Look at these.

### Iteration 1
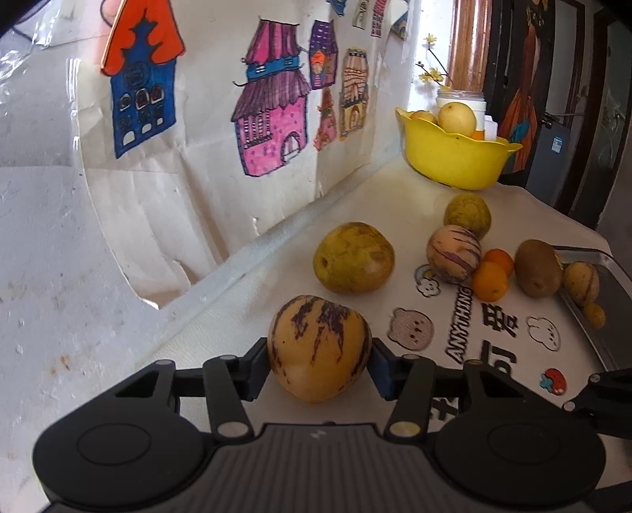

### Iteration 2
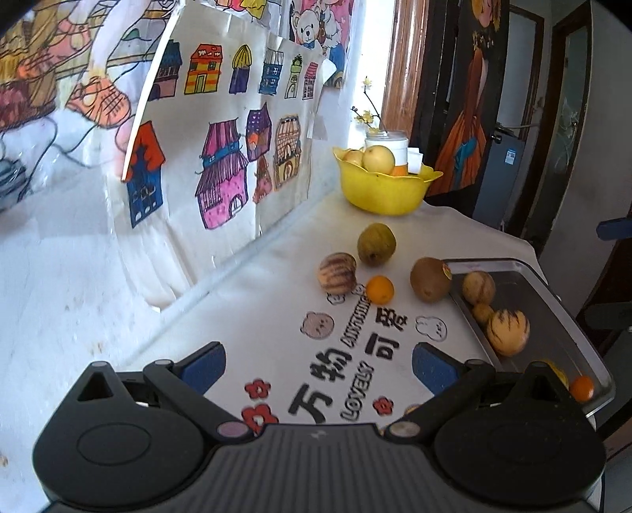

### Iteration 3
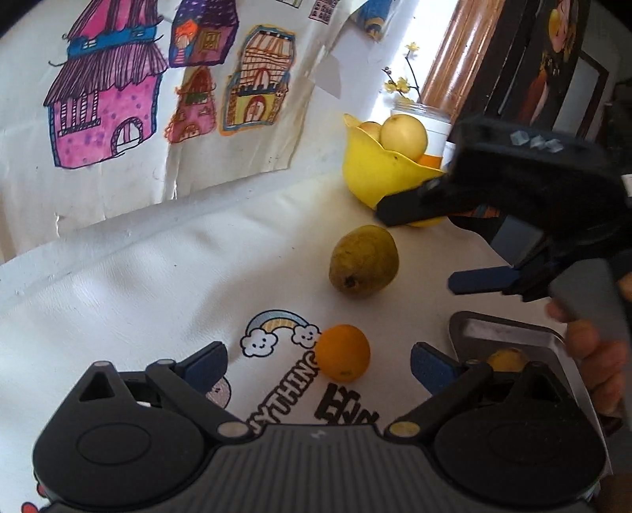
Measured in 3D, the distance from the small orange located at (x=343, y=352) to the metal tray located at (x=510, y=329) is 21.3 centimetres.
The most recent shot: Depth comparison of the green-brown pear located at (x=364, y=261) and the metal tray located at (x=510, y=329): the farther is the metal tray.
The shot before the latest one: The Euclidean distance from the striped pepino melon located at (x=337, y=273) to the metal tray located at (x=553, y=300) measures 35.0 centimetres.
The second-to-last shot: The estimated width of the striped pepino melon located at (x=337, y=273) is 4.3 centimetres.
